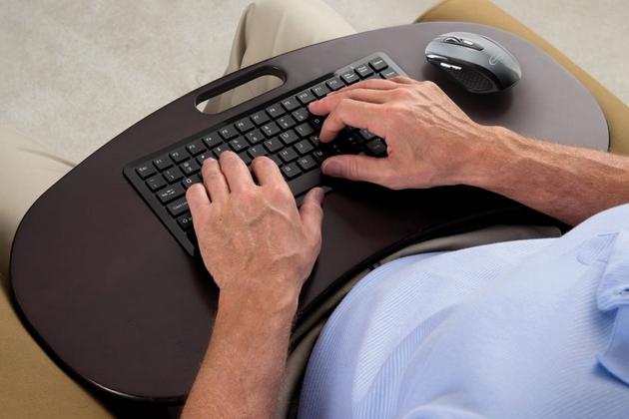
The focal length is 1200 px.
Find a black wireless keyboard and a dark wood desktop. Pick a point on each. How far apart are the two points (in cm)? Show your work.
Black wireless keyboard: pixel (257, 140), depth ≈ 112.0 cm
Dark wood desktop: pixel (170, 294), depth ≈ 104.5 cm
Difference across the image ≈ 15.7 cm
Depth difference = 112.0 - 104.5 = 7.5 cm
Distance = √(difference across the image² + depth difference²) = √(15.7² + 7.5²) = 17.4 cm
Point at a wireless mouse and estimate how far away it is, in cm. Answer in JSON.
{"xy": [474, 61], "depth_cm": 118.9}
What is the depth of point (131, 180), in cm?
109.8
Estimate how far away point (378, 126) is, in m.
1.124
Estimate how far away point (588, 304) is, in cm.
94.8
